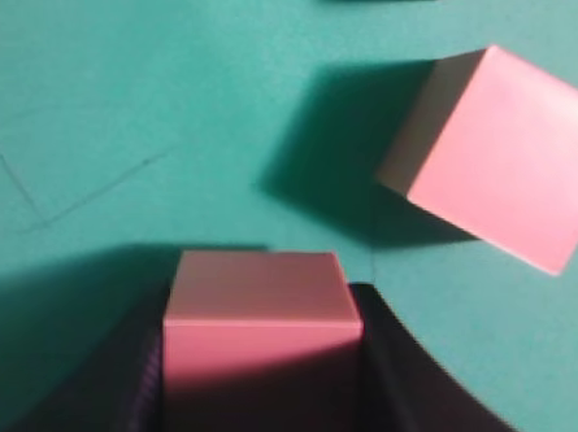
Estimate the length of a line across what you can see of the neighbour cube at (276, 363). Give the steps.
Physical size ≈ 2.9 cm
Edge pixels: (164, 363), (356, 363)
Size in the image = 356 − 164 = 192 px
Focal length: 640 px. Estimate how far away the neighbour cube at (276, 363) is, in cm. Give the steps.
Depth = focal length × physical size / size in the image = 640 × 2.9 / 192 = 9.7 cm
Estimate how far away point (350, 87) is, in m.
0.138
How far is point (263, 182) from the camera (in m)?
0.139
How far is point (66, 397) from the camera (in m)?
0.079
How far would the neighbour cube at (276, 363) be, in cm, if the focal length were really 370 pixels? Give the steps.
Depth = focal length × physical size / size in the image = 370 × 2.9 / 192 = 5.6 cm
